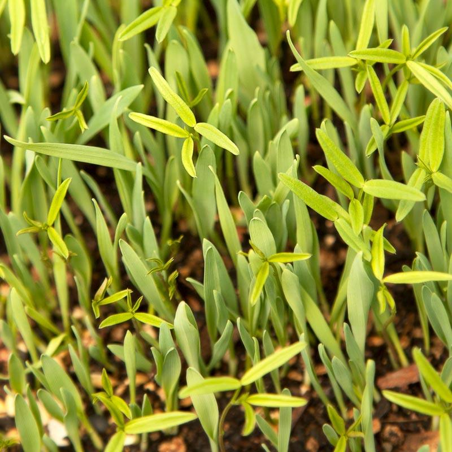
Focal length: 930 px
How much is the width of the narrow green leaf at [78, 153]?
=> 0.5 centimeters.
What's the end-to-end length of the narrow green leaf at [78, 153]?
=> 4.2 centimeters.
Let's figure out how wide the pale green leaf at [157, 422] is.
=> 0.5 centimeters.
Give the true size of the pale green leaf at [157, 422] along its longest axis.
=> 2.1 centimeters.
